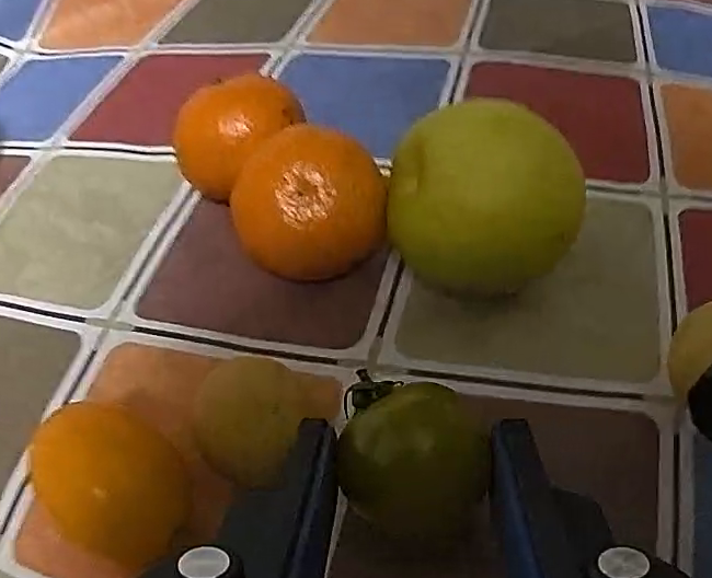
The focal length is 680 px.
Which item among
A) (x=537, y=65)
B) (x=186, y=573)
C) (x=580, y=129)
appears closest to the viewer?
(x=186, y=573)

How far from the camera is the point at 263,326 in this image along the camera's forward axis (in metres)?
0.177

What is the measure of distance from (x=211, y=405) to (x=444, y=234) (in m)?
0.064

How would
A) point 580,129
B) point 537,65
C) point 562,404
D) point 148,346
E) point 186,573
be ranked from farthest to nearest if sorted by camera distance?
1. point 537,65
2. point 580,129
3. point 148,346
4. point 562,404
5. point 186,573

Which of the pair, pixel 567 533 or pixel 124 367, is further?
pixel 124 367

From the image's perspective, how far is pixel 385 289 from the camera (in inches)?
7.14

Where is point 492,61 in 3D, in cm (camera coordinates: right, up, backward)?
(5.4, 9.1, -25.4)

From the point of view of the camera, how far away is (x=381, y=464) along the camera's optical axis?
0.116 metres

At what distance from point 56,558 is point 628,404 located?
14.0 cm

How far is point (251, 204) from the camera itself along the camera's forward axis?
0.549 feet

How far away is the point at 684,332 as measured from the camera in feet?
0.420

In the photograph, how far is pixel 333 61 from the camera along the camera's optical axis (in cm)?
26.4

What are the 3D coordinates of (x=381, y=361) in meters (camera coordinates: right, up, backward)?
(0.006, -0.018, -0.166)

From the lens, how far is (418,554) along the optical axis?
13.2cm

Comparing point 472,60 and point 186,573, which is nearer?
point 186,573

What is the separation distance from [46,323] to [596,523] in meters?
0.160

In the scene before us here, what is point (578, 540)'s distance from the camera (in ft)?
0.279

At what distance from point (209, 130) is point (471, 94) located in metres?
0.104

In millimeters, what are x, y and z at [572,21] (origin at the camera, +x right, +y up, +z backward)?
(96, 121, -275)

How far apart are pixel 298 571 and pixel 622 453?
0.090 meters

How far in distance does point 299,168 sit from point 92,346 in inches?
3.00

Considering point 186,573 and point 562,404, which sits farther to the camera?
point 562,404

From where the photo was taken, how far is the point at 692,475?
0.444 ft
